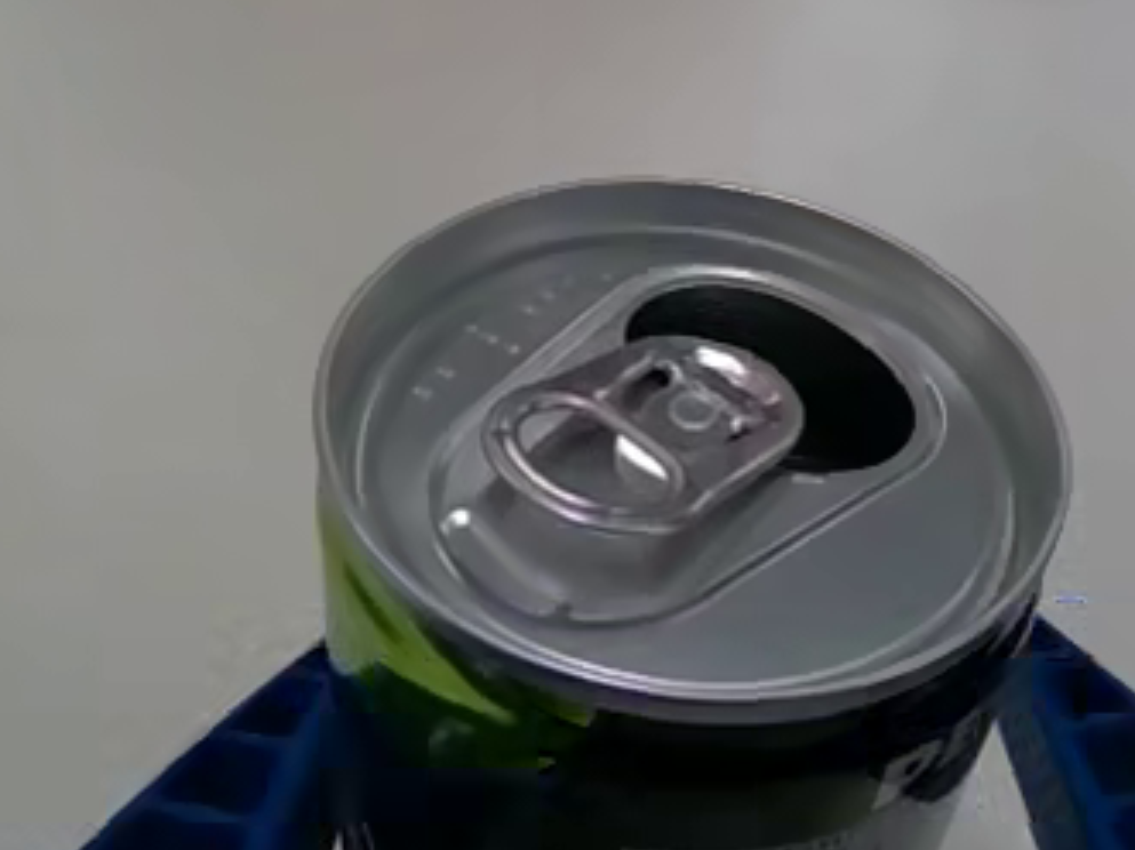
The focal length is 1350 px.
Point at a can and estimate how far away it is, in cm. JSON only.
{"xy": [660, 628], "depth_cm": 8.1}
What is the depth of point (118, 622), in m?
0.194
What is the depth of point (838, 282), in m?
0.109
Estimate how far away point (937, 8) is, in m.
0.397
